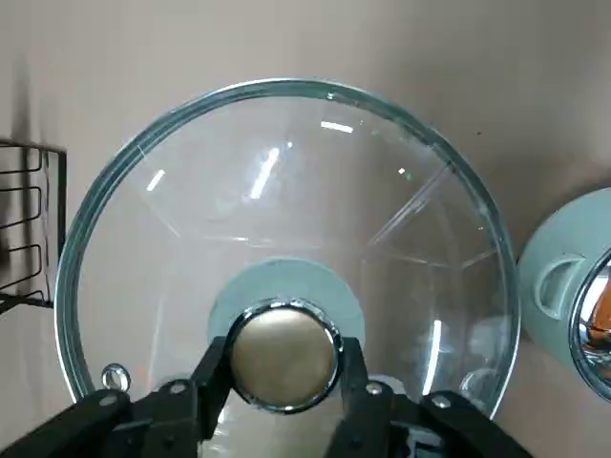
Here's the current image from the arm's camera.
> Does the spot at pixel (431, 90) fall at a range of less than 0.9 m from the camera? (Y/N)
Y
> Does the spot at pixel (156, 93) fall at a range of less than 0.71 m from the camera? (Y/N)
Y
> Does the spot at pixel (488, 68) fall at a range of less than 0.69 m from the camera? (Y/N)
Y
> Does the spot at pixel (549, 19) fall at a range of less than 1 m from the camera? (Y/N)
Y
> Does the spot at pixel (403, 33) fall at a range of less than 0.9 m from the camera? (Y/N)
Y
> Does the spot at pixel (346, 197) fall at a range of less than 0.1 m from the camera? (Y/N)
N
> Is the spot at pixel (246, 165) less than 0.08 m away from where the picture was taken? (Y/N)
N
> what's the real distance the spot at pixel (403, 33) to the spot at pixel (549, 19)
Report lengths in m.
Just about 0.171 m.
